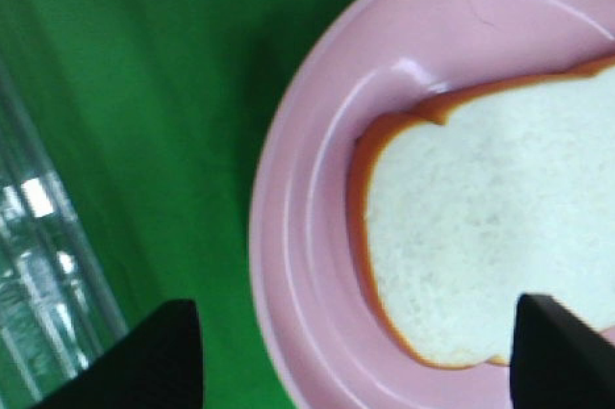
<question>How much left-right adjustment before the fingers are lined up with the plate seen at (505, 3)? Use cm. Leave out the unit. Positive means right.</question>
<answer>5.6</answer>
<question>5.7 centimetres forward along the gripper axis — would that still leave it short of the plate? Write 1 for yes and 0 for no.</question>
<answer>1</answer>
<question>For alignment with the plate, how much vertical motion in the tool frame does the gripper need? Use cm. Leave out the unit. Use signs: + is down.</question>
<answer>-4.6</answer>
